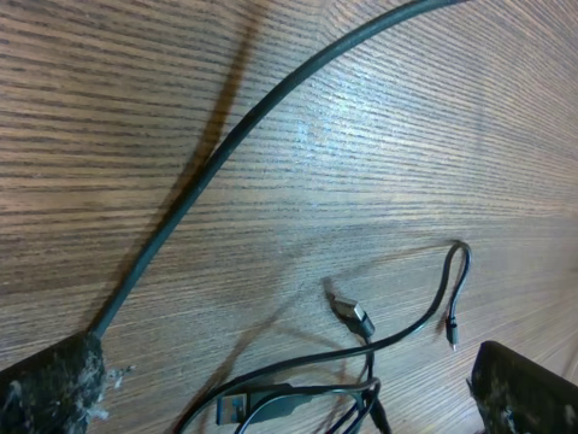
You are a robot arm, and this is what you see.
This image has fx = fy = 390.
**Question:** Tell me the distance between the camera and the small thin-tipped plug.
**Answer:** 29.5 centimetres

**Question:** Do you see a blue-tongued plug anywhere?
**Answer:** yes

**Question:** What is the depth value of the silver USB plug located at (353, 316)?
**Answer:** 19.2 centimetres

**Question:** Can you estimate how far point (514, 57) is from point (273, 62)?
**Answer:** 15.0 centimetres

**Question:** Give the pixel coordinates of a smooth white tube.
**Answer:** I can't see the smooth white tube here.

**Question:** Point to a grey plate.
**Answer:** I don't see a grey plate.

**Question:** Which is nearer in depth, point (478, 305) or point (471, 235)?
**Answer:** point (471, 235)

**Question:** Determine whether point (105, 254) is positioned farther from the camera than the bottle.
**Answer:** I'd need a view that shows the bottle, and this one doesn't.

